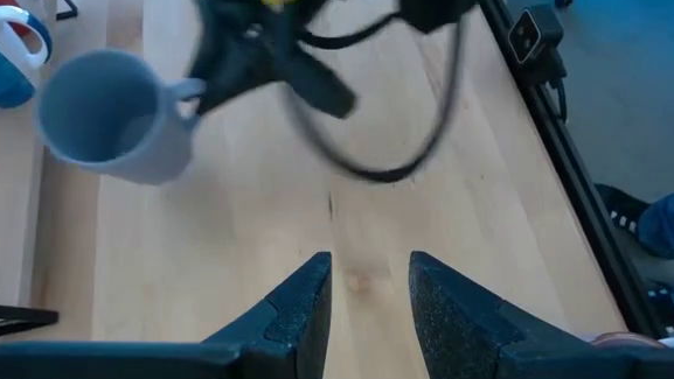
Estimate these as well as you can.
deeper of the spot at column 356, row 275 and the spot at column 437, row 296: the spot at column 356, row 275
deeper of the spot at column 209, row 132 and the spot at column 608, row 127: the spot at column 608, row 127
deeper of the spot at column 300, row 339 and the spot at column 275, row 239: the spot at column 275, row 239
the spot at column 605, row 158 depth from viewpoint: 1.342 meters
